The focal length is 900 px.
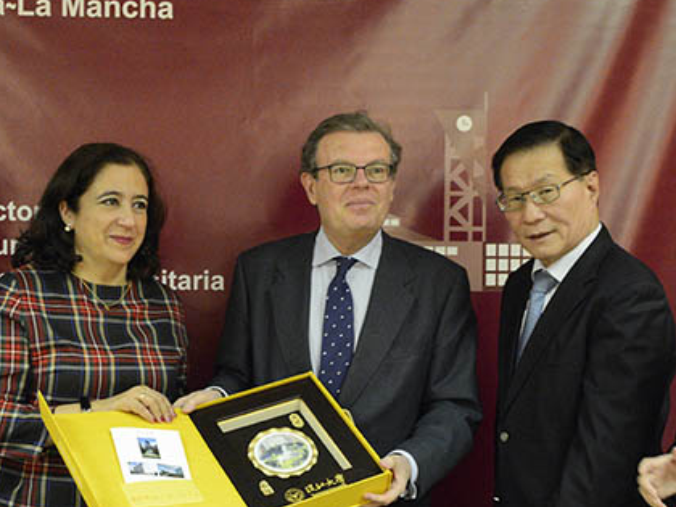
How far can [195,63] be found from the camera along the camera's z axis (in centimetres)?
298

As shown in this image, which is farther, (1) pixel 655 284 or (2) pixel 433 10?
(2) pixel 433 10

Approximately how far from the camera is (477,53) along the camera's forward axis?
9.93 feet

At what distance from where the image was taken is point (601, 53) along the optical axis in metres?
3.03

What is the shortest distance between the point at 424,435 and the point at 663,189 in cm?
133

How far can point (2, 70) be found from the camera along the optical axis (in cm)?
291

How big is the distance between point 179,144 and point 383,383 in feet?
3.78

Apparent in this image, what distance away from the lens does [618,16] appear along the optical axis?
9.94 feet

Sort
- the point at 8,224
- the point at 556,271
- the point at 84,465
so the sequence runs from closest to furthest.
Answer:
1. the point at 84,465
2. the point at 556,271
3. the point at 8,224

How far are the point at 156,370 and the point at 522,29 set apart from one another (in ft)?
5.40

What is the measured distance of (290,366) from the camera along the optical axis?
237 centimetres

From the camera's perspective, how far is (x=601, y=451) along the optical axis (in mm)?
2088

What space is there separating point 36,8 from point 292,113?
89cm

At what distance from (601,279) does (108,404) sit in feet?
3.98

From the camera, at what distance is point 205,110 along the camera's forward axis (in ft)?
9.80

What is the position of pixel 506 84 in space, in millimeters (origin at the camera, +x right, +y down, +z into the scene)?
(548, -552, 3033)

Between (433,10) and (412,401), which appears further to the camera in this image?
(433,10)

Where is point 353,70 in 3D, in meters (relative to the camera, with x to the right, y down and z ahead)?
(0.05, -0.60, 3.01)

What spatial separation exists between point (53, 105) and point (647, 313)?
193 centimetres

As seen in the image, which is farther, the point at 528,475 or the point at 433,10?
the point at 433,10

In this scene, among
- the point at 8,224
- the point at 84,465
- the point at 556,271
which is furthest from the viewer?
the point at 8,224

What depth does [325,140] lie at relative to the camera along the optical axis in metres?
2.46

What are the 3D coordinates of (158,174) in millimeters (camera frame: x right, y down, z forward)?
(-595, -261, 2974)
